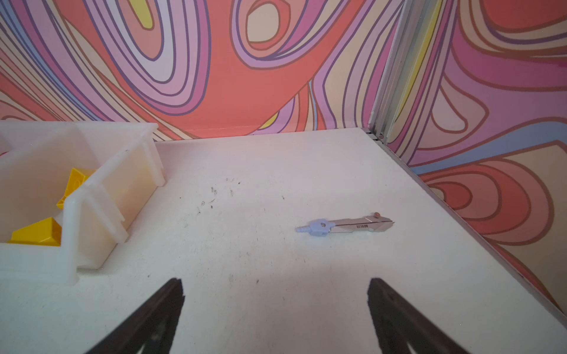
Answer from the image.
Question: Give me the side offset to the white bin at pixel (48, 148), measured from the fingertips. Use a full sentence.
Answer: To be in line with the white bin at pixel (48, 148), the fingertips should slide 273 mm to the left.

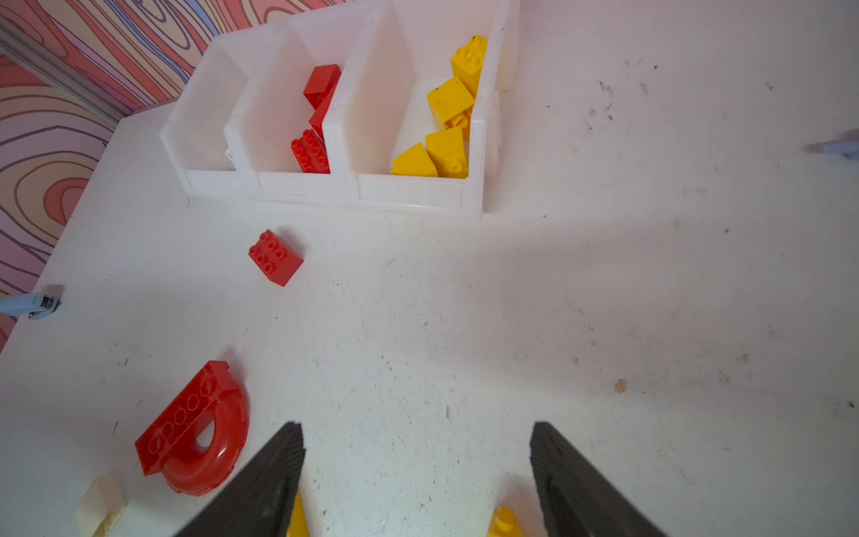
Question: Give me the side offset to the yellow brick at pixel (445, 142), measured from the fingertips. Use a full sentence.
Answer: To be in line with the yellow brick at pixel (445, 142), the fingertips should slide 24 mm to the right.

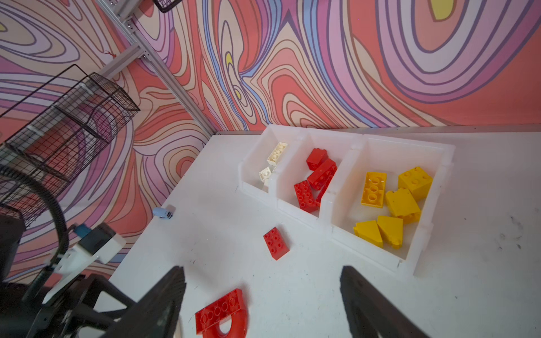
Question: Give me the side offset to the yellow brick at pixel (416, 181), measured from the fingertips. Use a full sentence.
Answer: To be in line with the yellow brick at pixel (416, 181), the fingertips should slide 238 mm to the right.

